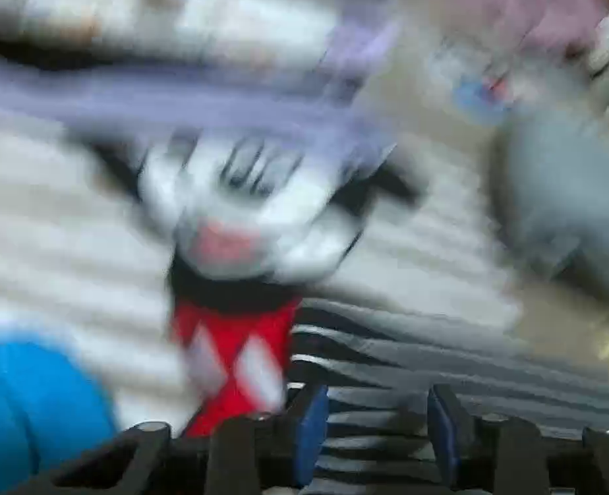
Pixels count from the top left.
camera range to the white-and-grey striped cloth at (14,254): 0.158 m
distance from camera to the cartoon-print cloth at (245,214): 0.217 m
